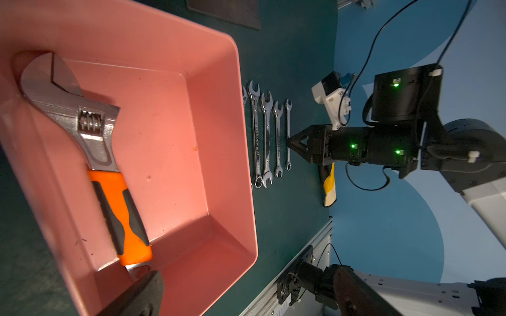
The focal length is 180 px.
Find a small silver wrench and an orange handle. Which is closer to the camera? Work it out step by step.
Small silver wrench: at (266, 104), depth: about 33.2 cm
Orange handle: at (123, 221), depth: about 17.0 cm
Compare the depths: 17.0 < 33.2
Answer: orange handle
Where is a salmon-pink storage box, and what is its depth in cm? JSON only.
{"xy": [151, 64], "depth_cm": 17.5}
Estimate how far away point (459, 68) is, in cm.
43.3
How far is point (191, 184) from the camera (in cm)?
23.4
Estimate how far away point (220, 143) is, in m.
0.211
